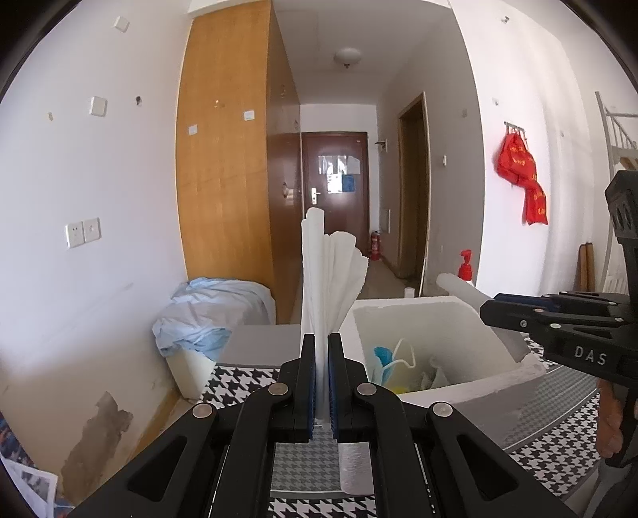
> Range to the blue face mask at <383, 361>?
Approximately 0.26 m
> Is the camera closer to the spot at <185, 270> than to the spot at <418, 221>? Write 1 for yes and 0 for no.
1
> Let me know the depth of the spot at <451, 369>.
Approximately 0.27 m
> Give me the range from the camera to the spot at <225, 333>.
Approximately 1.00 m
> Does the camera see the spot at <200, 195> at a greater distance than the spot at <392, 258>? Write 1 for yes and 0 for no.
0
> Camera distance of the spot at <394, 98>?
Approximately 2.33 m
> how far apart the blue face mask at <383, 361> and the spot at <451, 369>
Approximately 0.10 m
